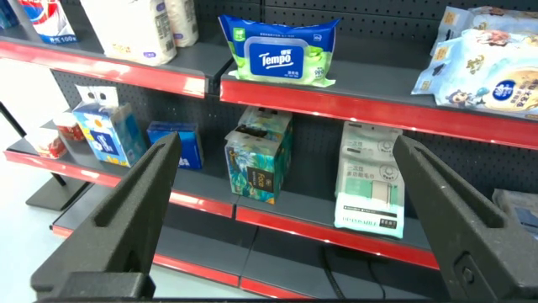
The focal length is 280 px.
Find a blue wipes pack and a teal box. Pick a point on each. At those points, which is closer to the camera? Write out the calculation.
Blue wipes pack: pixel (281, 53), depth: about 47.2 cm
Teal box: pixel (107, 122), depth: about 75.5 cm
Compare the depths: 47.2 < 75.5
Closer to the camera: blue wipes pack
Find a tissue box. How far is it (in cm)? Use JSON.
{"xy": [191, 161], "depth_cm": 84.8}
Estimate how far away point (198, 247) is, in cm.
103.6
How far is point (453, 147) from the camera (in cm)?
82.6
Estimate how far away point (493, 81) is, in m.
0.413
